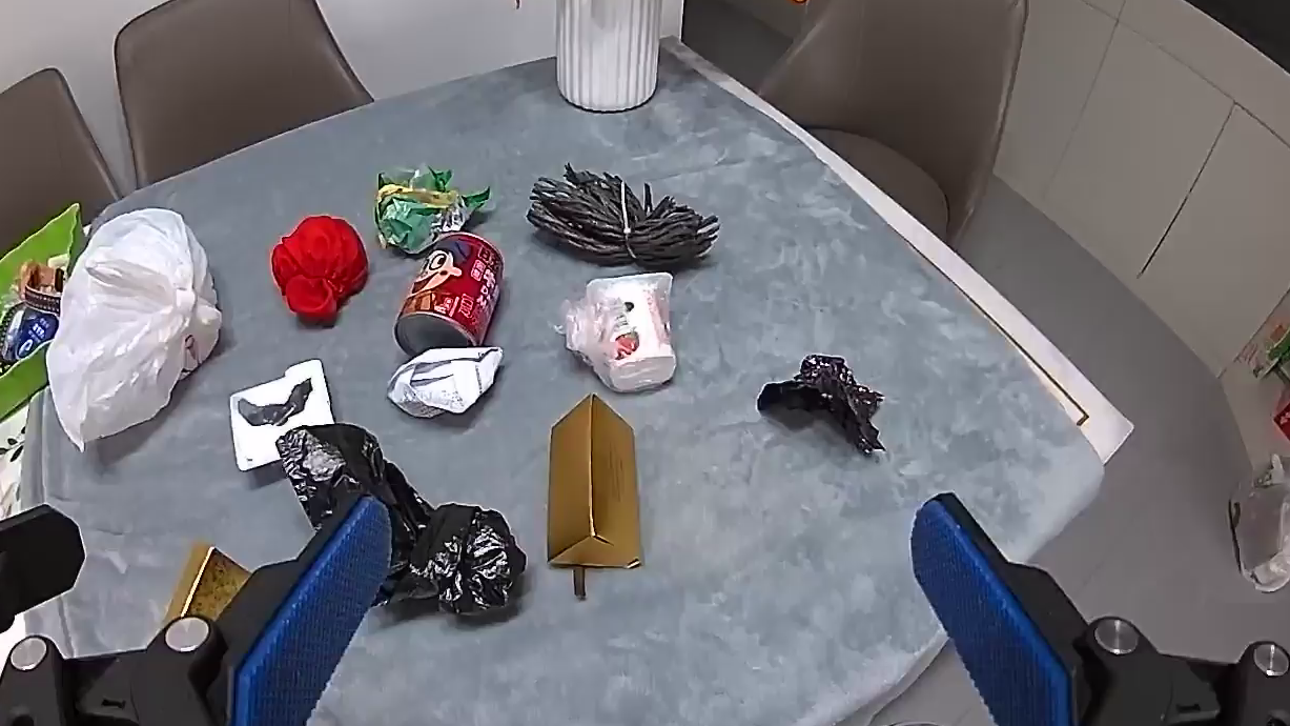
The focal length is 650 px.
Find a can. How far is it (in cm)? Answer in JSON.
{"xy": [450, 301], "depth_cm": 43.7}
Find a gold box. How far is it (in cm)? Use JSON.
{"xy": [590, 490], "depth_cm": 35.4}
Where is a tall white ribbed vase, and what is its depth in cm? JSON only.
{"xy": [608, 11], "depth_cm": 62.2}
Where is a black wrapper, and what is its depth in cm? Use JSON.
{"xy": [823, 386], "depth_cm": 43.5}
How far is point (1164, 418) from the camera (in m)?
1.37
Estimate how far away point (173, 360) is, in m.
0.40
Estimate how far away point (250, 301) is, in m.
0.50
